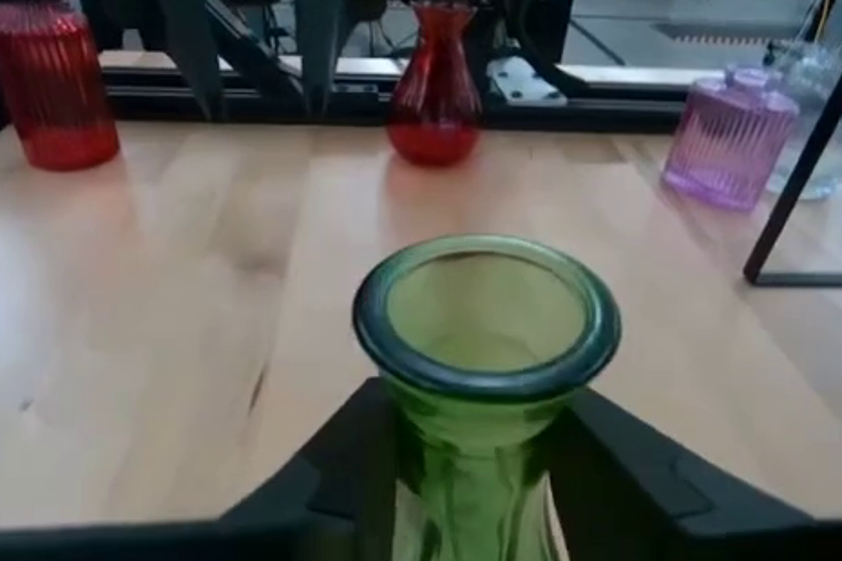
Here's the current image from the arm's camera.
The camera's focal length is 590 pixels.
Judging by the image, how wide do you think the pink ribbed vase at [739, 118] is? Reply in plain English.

I'd say 0.064 meters.

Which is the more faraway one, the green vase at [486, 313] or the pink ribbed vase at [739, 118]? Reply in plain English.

the pink ribbed vase

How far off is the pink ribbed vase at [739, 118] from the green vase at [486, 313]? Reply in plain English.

Close to 0.342 meters.

